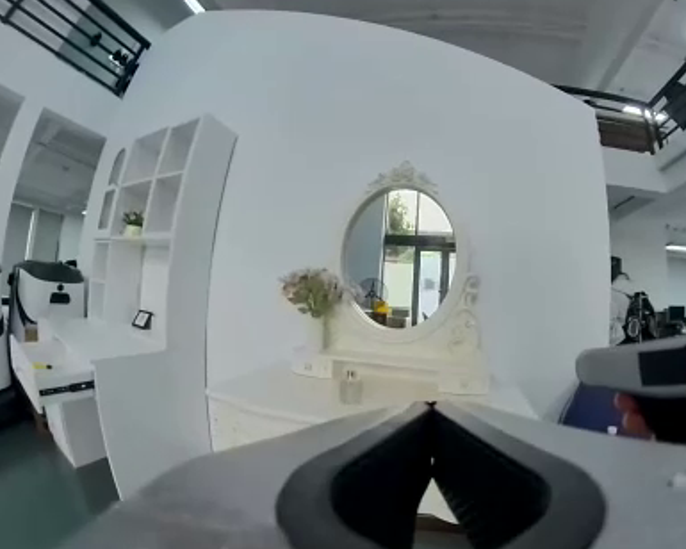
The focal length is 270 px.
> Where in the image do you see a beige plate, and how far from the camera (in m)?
Beige plate not found
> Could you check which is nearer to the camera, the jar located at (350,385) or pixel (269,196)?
The jar located at (350,385)
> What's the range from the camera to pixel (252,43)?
1.587 m
